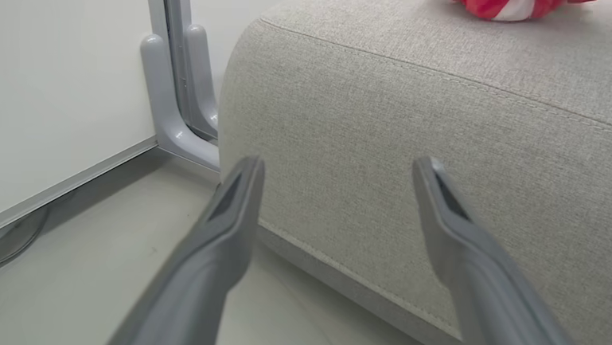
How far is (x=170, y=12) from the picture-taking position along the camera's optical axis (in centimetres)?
60.9

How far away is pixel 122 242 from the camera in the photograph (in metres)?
0.596

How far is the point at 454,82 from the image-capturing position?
0.895 ft

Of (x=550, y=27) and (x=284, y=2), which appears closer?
(x=550, y=27)

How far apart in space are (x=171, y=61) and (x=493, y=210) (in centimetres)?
55.9

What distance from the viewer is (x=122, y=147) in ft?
2.074

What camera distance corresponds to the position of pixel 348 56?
0.319 m

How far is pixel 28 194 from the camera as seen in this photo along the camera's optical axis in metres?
0.539

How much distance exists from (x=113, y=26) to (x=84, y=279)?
1.103 ft

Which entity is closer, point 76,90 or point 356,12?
point 356,12

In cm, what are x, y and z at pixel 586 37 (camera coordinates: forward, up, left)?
(27.7, 10.7, -22.4)

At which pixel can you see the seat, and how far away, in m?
[597,166], 0.225 m

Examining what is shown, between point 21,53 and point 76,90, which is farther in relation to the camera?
point 76,90

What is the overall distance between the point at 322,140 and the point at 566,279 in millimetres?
213

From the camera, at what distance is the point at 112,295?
52.8 centimetres

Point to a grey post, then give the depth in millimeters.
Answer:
[177, 63], 654 millimeters

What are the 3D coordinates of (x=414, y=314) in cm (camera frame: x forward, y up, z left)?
(37.9, -13.7, -10.6)

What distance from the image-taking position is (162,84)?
2.096 feet

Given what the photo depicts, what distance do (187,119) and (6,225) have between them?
293mm
